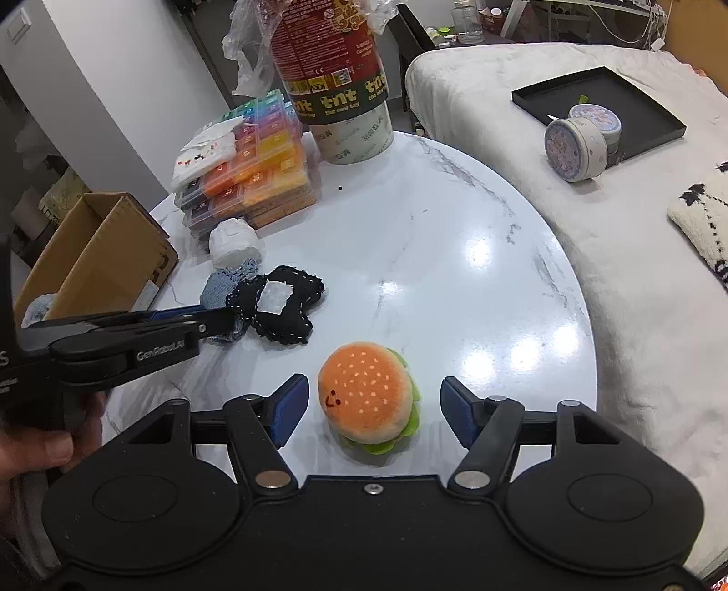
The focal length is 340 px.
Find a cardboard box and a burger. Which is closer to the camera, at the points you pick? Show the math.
Cardboard box: at (109, 257), depth: about 23.3 cm
Burger: at (367, 393), depth: about 12.2 cm
Depths: 12.2 < 23.3
Answer: burger
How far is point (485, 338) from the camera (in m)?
0.20
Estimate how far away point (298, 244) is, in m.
0.28
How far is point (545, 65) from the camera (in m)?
0.84
